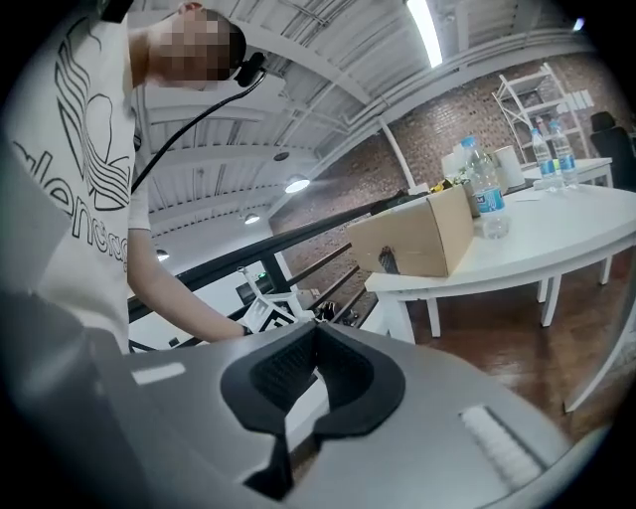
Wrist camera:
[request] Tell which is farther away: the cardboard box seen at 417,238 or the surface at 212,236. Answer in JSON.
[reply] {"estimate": "surface at 212,236"}
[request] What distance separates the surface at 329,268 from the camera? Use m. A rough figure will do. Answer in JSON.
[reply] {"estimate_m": 3.8}
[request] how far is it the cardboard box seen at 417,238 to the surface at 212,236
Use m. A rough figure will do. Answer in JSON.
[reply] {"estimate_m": 5.1}
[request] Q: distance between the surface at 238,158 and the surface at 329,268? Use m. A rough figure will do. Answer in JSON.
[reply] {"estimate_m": 3.1}
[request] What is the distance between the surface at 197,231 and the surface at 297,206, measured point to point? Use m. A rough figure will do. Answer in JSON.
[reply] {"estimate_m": 3.1}
